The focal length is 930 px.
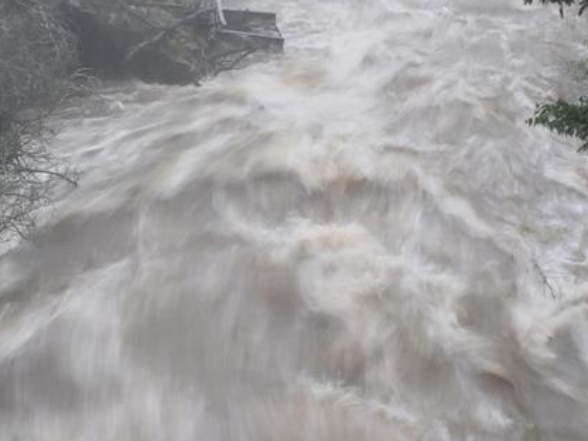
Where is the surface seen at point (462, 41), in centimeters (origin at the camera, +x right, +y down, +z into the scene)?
(296, -315, 1665)

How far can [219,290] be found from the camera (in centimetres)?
932

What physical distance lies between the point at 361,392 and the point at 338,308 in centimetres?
124

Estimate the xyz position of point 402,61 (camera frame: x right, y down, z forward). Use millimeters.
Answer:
(1808, -2679, 15857)

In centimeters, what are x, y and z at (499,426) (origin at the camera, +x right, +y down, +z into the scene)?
(165, 166, 753)

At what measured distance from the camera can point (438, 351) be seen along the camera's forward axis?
27.6ft

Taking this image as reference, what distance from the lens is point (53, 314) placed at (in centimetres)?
892

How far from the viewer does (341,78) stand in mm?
15365

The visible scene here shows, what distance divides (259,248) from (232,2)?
1107 cm

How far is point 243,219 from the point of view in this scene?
10746 millimetres

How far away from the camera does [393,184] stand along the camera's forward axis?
37.6 feet

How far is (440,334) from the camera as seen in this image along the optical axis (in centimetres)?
867

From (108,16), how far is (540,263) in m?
8.72

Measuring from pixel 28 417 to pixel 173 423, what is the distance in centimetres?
122

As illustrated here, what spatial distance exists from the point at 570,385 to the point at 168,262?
425 centimetres

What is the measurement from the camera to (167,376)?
807cm

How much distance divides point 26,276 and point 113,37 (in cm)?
664

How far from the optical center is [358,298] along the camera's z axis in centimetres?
911
